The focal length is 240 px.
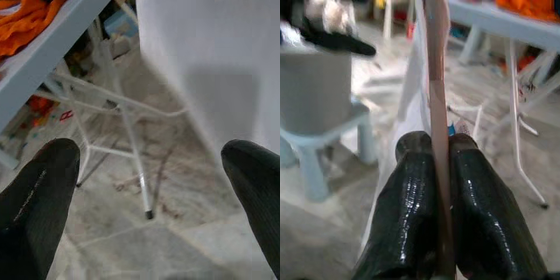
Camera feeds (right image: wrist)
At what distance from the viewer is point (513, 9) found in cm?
60.2

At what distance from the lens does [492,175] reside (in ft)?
0.210

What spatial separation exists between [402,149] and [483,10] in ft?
1.944

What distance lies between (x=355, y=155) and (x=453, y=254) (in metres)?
1.115

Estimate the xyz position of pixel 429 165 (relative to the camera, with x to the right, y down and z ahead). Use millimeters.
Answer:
(3, 7, 68)

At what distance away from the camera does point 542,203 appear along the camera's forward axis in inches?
40.80

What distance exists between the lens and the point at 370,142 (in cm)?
103.2

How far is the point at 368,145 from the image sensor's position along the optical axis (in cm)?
103.5

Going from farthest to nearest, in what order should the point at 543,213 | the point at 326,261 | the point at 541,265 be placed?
the point at 543,213 → the point at 326,261 → the point at 541,265

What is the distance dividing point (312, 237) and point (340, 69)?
58.5 cm

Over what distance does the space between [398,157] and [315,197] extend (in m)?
0.955

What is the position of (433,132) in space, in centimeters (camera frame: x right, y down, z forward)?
(0.5, -0.2, 7.9)

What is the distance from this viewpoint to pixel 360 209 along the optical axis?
0.942 m

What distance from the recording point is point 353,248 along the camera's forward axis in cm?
85.0

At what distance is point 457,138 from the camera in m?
0.080

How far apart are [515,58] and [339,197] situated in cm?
84.1

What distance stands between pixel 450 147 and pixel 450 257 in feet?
0.105

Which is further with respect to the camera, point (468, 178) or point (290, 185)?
point (290, 185)

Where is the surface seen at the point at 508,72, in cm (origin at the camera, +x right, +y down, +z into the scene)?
(31.5, -23.9, 82.0)

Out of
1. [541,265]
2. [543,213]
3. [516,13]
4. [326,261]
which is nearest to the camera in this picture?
[541,265]

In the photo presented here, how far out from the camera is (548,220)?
0.996m

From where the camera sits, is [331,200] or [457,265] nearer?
[457,265]

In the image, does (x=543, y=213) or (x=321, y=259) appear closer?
(x=321, y=259)
